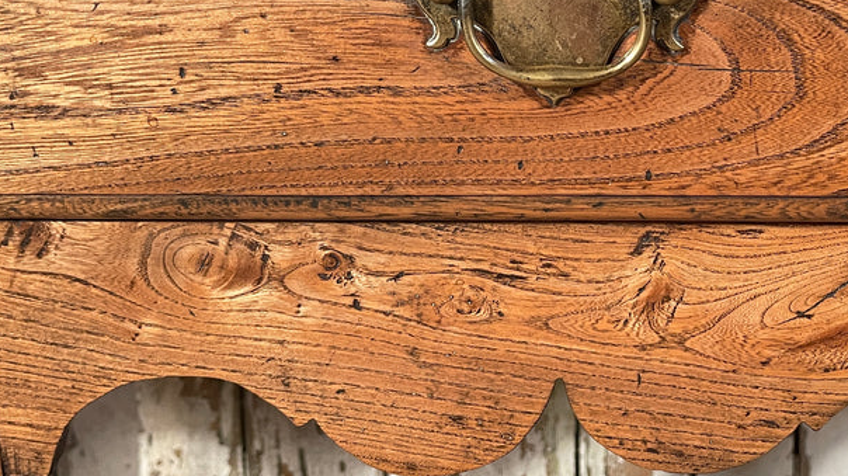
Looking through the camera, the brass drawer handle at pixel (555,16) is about 19.5 in away.
